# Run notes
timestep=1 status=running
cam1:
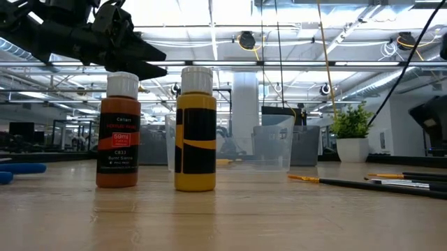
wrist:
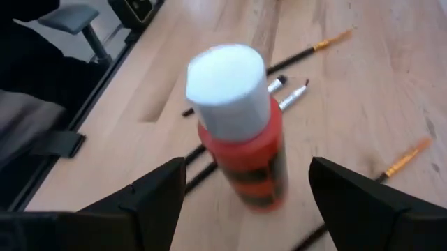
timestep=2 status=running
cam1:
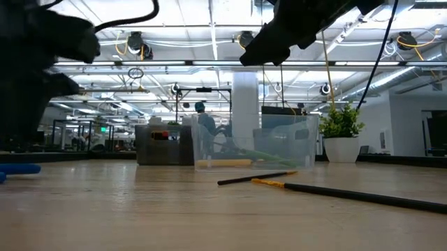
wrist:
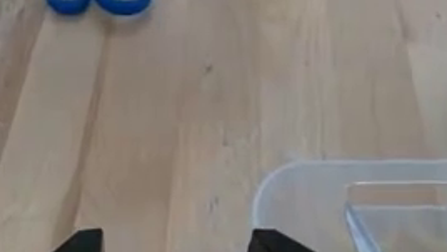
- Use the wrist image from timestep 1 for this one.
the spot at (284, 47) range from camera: 22.5cm
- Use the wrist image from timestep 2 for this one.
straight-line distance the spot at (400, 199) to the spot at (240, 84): 10.8cm
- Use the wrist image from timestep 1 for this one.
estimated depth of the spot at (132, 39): 32.6cm
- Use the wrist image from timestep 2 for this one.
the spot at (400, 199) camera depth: 29.9cm
